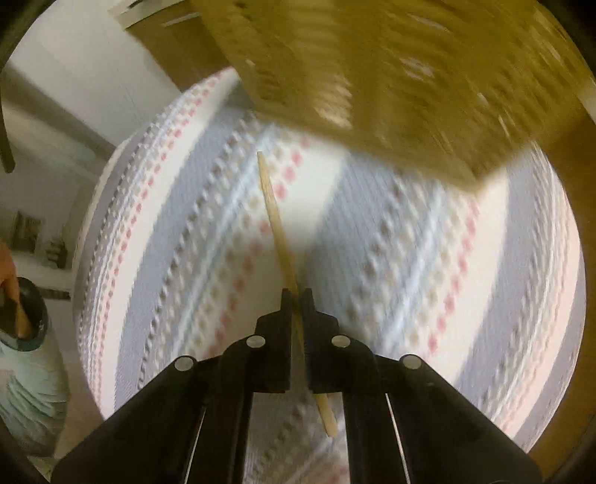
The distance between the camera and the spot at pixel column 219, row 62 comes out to 387 mm.
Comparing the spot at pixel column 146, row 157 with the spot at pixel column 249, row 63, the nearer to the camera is the spot at pixel column 249, row 63.
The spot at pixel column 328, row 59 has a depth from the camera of 84 mm.
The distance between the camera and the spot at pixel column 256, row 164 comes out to 157 mm.
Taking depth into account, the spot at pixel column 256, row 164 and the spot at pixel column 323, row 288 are 98 mm apart.
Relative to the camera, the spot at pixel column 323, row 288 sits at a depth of 133 mm.
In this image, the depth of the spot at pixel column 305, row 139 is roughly 153 mm.
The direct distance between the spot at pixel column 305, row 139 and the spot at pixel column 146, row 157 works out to 165 mm.
